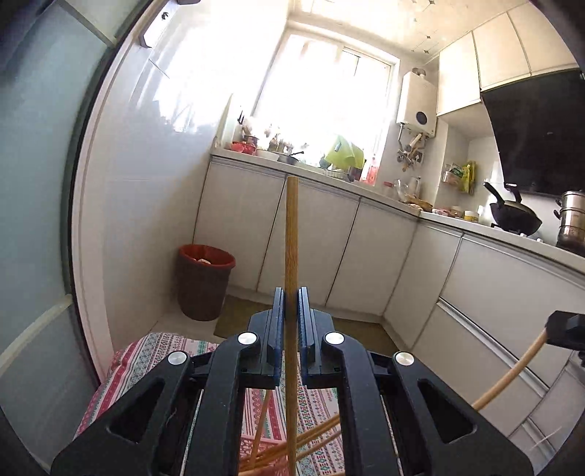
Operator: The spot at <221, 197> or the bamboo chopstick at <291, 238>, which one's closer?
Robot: The bamboo chopstick at <291, 238>.
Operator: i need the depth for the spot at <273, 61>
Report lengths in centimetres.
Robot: About 142.5 cm from the camera.
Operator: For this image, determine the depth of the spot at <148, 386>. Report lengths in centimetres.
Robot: Close to 4.4 cm.
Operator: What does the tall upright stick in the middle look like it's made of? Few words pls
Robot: Wood or bamboo
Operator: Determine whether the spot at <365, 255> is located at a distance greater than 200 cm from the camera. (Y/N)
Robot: N
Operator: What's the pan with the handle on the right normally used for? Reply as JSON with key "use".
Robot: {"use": "cooking food"}
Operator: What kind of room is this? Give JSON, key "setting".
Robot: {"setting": "kitchen"}
